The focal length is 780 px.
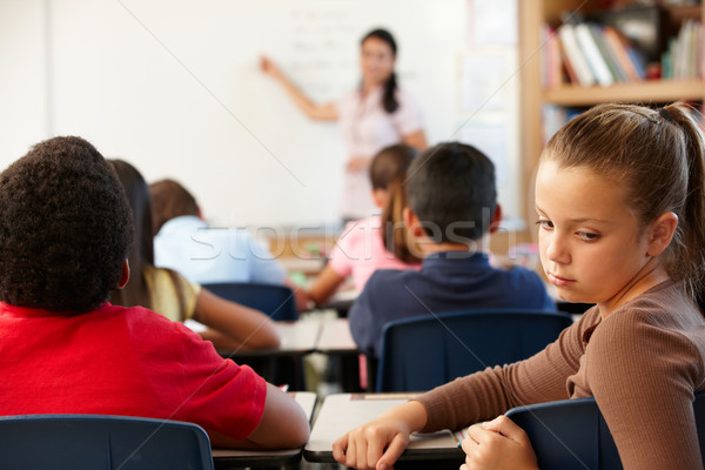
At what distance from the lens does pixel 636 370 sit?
0.85m

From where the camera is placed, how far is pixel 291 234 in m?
4.82

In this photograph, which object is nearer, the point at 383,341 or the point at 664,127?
the point at 664,127

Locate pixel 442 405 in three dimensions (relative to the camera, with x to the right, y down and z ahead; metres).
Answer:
(0.14, 0.26, 1.18)

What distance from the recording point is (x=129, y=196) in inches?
70.1

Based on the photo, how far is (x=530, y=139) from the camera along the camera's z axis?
4637 mm

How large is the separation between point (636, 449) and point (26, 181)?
31.9 inches

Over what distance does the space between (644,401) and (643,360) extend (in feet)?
0.15

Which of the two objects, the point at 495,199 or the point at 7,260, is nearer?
the point at 7,260

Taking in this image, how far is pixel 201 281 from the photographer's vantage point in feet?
8.43

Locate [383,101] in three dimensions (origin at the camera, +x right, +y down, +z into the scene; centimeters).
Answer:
(19, -80, 468)

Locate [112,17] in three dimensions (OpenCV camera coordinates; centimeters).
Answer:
(-146, -132, 475)

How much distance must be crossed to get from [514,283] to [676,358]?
1.05 meters

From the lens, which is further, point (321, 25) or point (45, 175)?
point (321, 25)

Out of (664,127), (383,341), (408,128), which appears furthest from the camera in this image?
(408,128)

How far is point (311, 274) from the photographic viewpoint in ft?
12.2

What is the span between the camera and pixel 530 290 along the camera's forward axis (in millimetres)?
1911

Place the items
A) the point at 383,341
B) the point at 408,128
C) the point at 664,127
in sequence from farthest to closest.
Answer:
1. the point at 408,128
2. the point at 383,341
3. the point at 664,127

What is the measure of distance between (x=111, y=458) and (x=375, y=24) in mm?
4195

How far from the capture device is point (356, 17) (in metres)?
4.81

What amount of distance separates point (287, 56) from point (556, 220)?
404 centimetres

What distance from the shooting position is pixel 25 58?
4.71 metres

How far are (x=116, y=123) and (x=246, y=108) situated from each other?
2.60 ft
